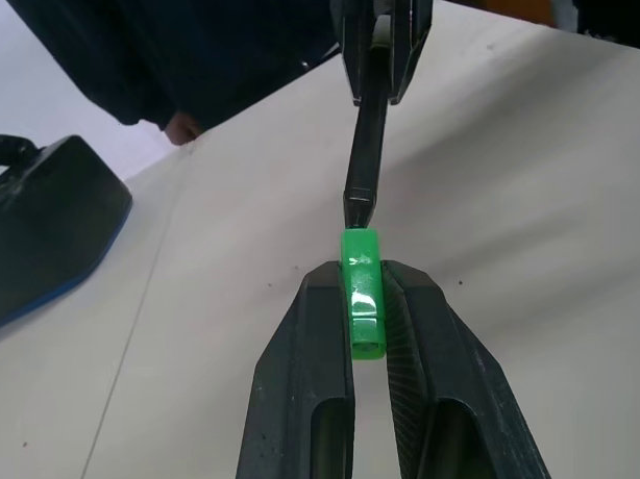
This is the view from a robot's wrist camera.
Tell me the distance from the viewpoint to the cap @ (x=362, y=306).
9.1 cm
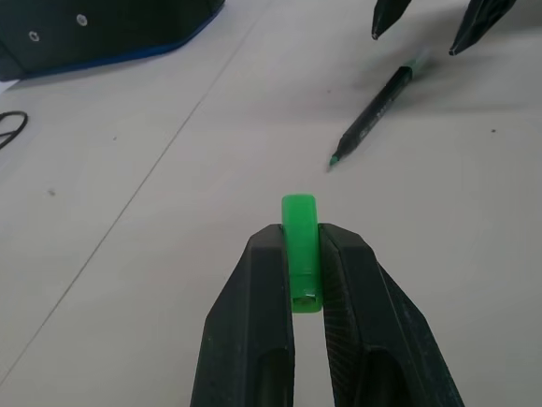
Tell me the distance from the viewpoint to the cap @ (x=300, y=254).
9.1 cm
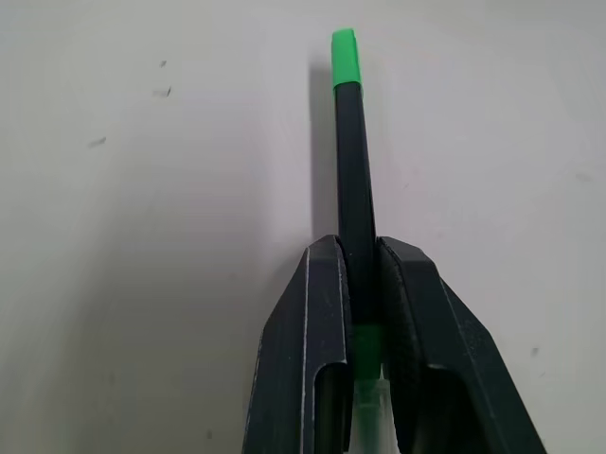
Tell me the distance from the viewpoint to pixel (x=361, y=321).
8.3 cm
